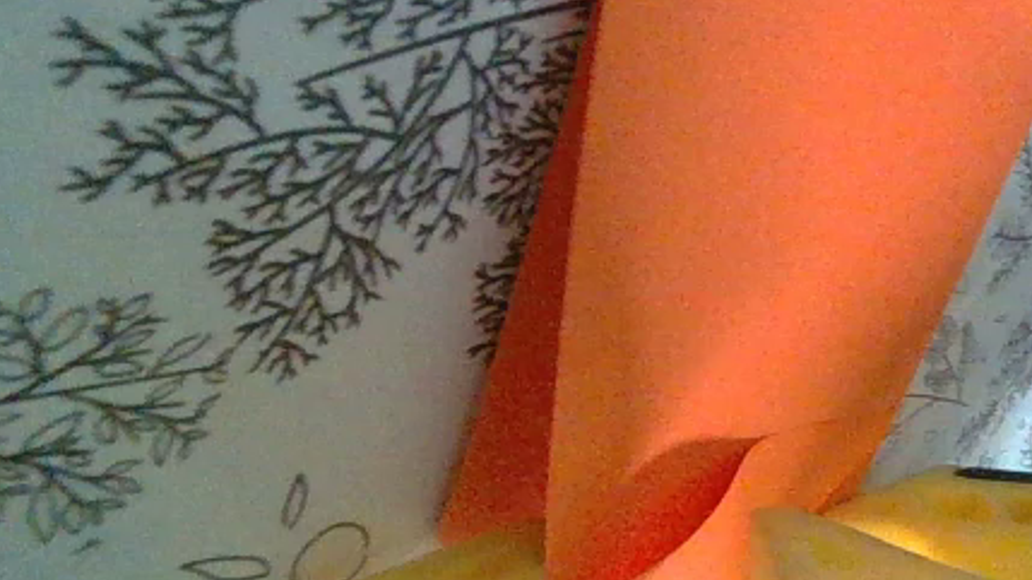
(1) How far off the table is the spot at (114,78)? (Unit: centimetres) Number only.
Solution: 0.0
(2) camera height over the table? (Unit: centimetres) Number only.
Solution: 5.8
